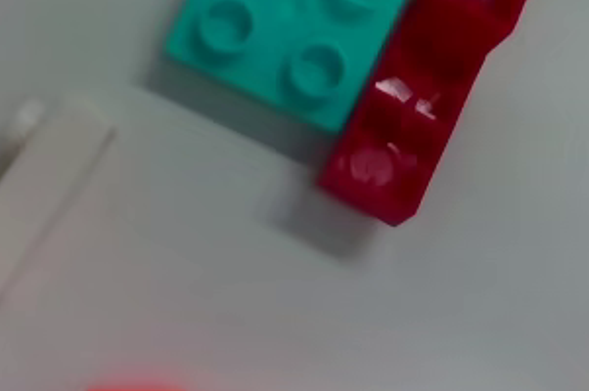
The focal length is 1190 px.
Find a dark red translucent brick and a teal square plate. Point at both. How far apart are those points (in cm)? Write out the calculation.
Dark red translucent brick: pixel (427, 69), depth ≈ 19.0 cm
Teal square plate: pixel (290, 2), depth ≈ 18.7 cm
Difference across the image ≈ 2.4 cm
Depth difference = 19.0 − 18.7 = 0.3 cm
Straight-line distance = √(difference across the image² + depth difference²) = √(2.4² + 0.3²) = 2.4 cm
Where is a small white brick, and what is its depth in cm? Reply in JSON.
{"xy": [26, 198], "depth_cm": 17.7}
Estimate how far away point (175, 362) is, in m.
0.19
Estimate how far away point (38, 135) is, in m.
0.18
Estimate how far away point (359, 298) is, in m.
0.19
